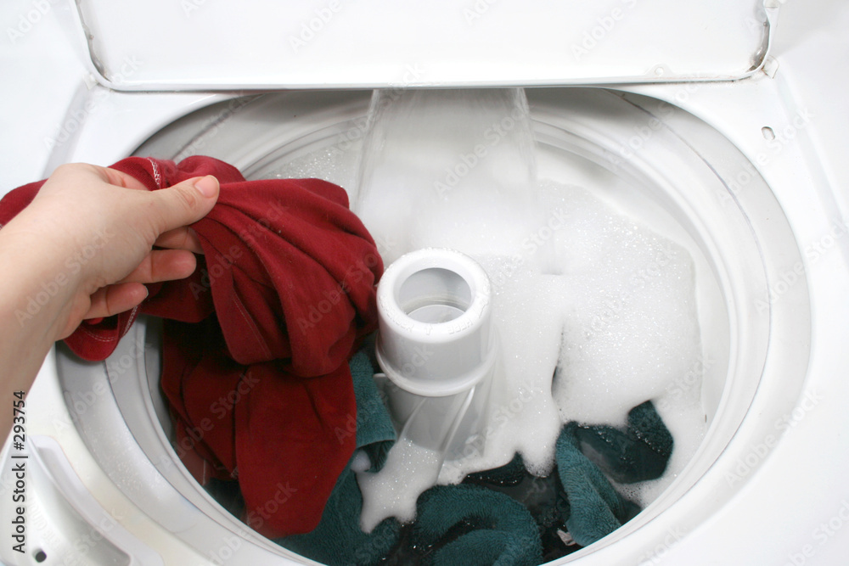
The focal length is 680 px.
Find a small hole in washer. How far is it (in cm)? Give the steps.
Position in the image: (435, 295)
Endpoints: (396, 297), (471, 294)
Apparent size = sqrt((471 - 396)**2 + (297 - 294)**2) = 75 px
Physical size ~ 7.5 cm
Depth = focal length * physical size / apparent size = 680 * 7.5 / 75 = 68.0 cm
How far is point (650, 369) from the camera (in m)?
0.776
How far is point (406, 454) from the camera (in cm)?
73.2
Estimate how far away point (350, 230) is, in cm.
63.6
